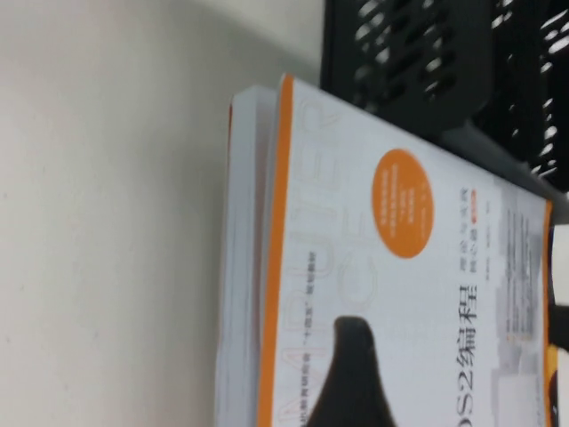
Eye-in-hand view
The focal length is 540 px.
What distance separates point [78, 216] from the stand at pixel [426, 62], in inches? Roughly 7.4 inches.
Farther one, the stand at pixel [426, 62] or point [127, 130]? The stand at pixel [426, 62].
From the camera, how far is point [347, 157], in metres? Roughly 0.215 metres.
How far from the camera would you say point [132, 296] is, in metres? Roughly 0.219 metres.
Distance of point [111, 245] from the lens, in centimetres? Roughly 21.5 centimetres.
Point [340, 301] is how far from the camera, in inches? Roughly 8.0 inches.
